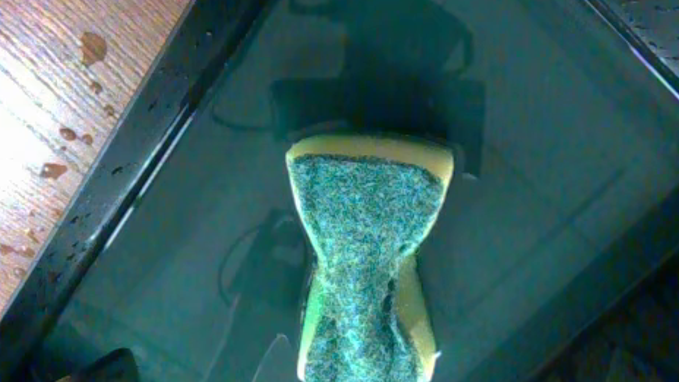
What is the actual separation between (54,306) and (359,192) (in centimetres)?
14.4

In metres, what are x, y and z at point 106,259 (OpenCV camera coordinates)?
(-0.093, 0.028, 0.197)

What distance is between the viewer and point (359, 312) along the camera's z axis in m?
0.163

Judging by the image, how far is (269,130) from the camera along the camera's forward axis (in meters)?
0.173

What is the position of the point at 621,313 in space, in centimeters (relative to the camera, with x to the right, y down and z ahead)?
(11.1, 4.9, 17.7)

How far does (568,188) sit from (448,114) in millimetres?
54

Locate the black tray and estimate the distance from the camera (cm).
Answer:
(641, 160), 16.5 cm

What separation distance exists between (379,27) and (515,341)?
13.9cm

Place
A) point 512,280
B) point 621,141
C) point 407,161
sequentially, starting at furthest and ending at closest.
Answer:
point 512,280, point 621,141, point 407,161

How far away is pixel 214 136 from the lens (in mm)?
176

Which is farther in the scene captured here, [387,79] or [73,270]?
[73,270]

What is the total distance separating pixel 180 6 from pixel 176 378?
155mm

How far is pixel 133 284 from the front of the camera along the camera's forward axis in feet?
0.657

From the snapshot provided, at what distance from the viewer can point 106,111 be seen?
17.7 cm

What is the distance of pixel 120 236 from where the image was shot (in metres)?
0.193

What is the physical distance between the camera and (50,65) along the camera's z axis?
17.3cm

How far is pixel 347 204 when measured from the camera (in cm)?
14.9

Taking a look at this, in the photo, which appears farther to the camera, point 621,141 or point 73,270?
point 73,270
